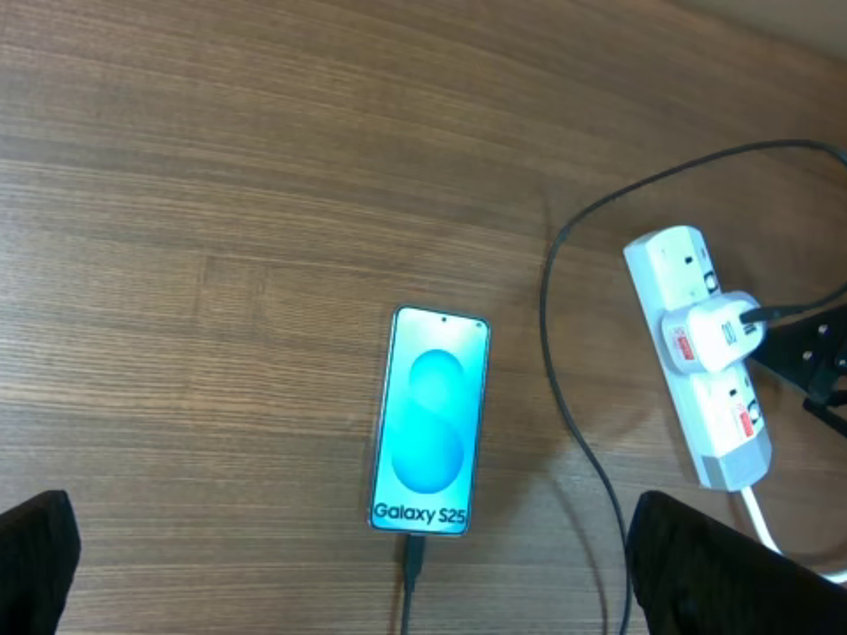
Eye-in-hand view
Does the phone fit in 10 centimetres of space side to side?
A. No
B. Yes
B
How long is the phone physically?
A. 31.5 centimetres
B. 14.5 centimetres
B
